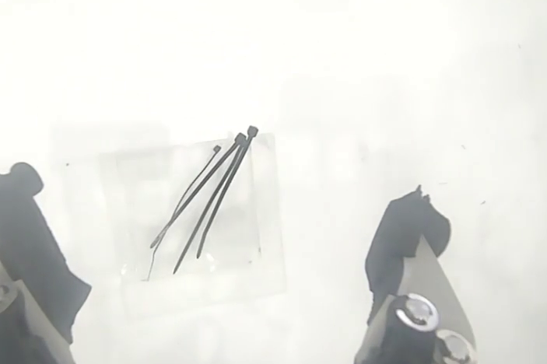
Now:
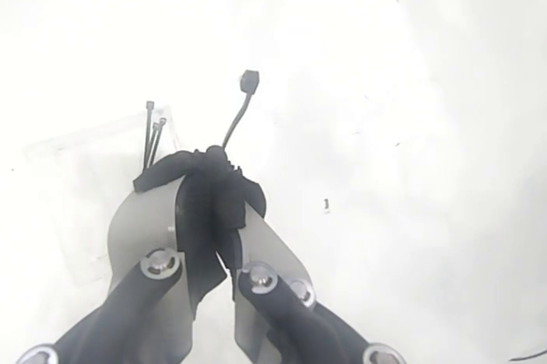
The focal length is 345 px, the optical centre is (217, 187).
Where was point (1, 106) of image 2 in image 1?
[74, 90]
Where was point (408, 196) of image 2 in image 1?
[480, 257]
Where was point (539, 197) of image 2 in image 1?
out of view
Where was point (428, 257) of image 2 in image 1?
[485, 323]
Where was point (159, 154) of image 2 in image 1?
[234, 171]
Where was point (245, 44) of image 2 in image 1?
[350, 67]
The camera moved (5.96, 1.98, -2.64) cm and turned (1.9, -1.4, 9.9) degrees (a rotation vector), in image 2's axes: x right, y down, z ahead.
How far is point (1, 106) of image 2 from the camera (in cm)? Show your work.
Match in image 1: (74, 90)
Lens distortion: small
Corrected for the turn = (74, 90) rotated by (-1.9, 1.4, -9.9) degrees = (72, 128)
Parallax in x = 72 - 1 = 71 px
Pixels from centre = 72 - 217 = -145 px
Depth = (focal length * move right - pixels from centre * move ahead) / parallax = (345 * 5.96 - (-145) * (-2.64)) / 71 = (2056.2 - 382.8) / 71 = 1673.4 / 71 = 23.6 cm
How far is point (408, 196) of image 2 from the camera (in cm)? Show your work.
Match in image 1: (480, 257)
Lens distortion: small
Corrected for the turn = (480, 257) rotated by (-1.9, 1.4, -9.9) degrees = (504, 222)
Parallax in x = 504 - 408 = 96 px
Pixels from centre = 504 - 217 = 287 px
Depth = (focal length * move right - pixels from centre * move ahead) / parallax = (345 * 5.96 - 287 * (-2.64)) / 96 = (2056.2 - (-757.68)) / 96 = 2813.88 / 96 = 29.3 cm
